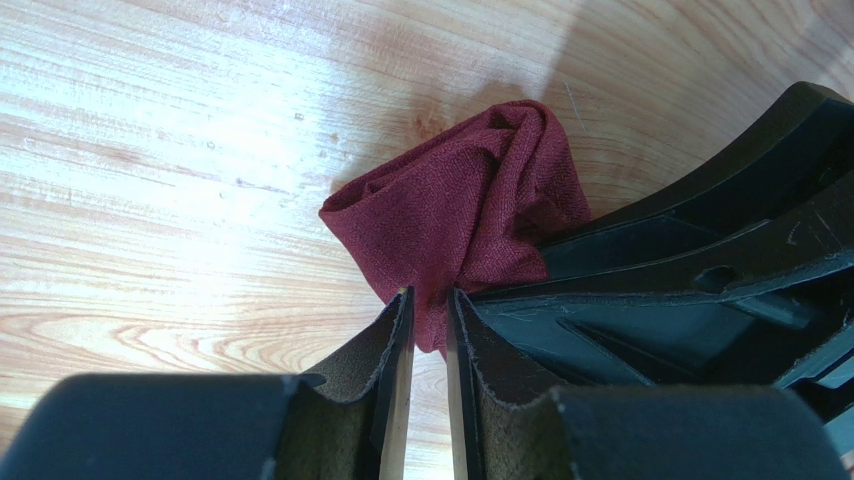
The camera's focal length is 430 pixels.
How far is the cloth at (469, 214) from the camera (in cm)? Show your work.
Physical size ≈ 8.3 cm
Endpoints: (371, 286), (568, 144)
Size in the image = √((568 − 371)² + (286 − 144)²) = 243 px
Distance = focal length × physical size / size in the image = 430 × 8.3 / 243 = 14.7 cm
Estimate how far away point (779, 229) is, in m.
0.100
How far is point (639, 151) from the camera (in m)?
0.169
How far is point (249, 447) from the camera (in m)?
0.030
